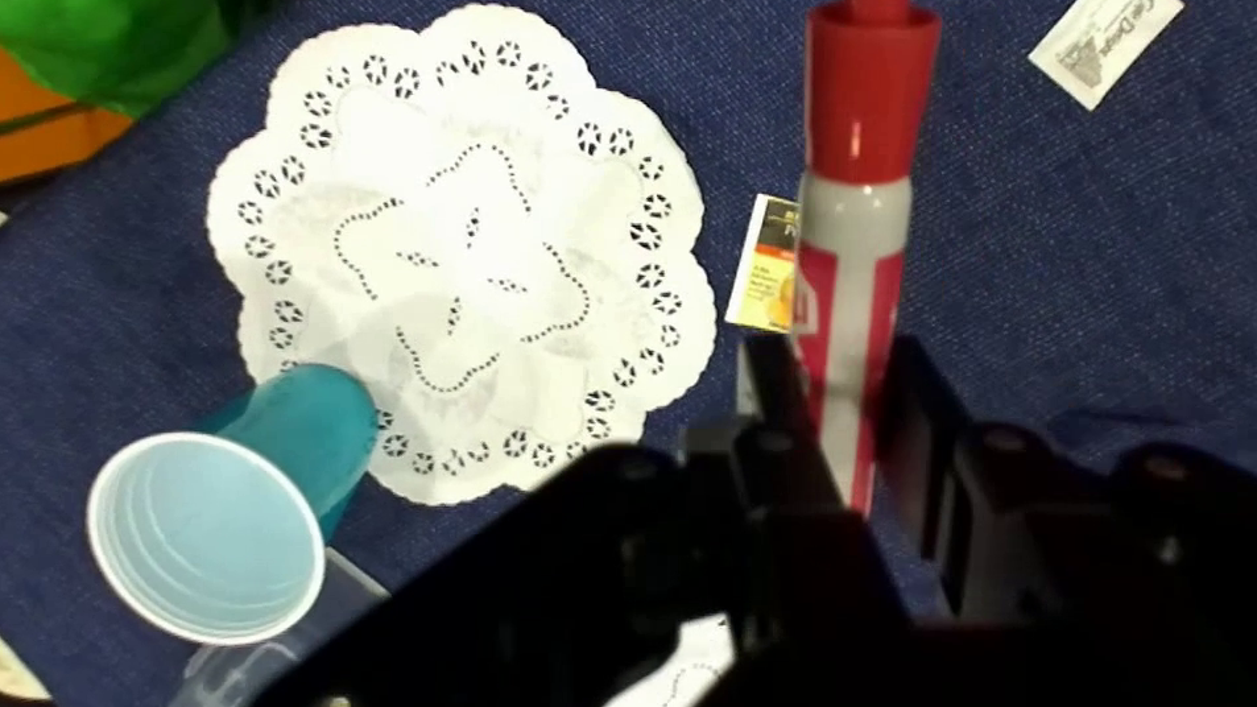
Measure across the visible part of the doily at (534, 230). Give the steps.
Actual span ≈ 23.2 cm
Endpoints: (241, 312), (696, 186)
Apparent span = √((696 - 241)² + (312 - 186)²) = 472 px
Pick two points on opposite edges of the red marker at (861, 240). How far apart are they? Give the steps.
Actual span ≈ 1.6 cm
Endpoints: (800, 231), (904, 247)
Apparent span = √((904 - 800)² + (247 - 231)²) = 105 px
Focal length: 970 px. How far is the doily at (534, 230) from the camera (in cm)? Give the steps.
Depth = focal length · actual span / apparent span = 970 · 23.2 / 472 = 47.7 cm
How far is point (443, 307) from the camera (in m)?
0.470
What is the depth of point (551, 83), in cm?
43.7
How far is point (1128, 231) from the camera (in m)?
0.449
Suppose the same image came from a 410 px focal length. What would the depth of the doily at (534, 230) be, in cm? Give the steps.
Depth = focal length · actual span / apparent span = 410 · 23.2 / 472 = 20.2 cm
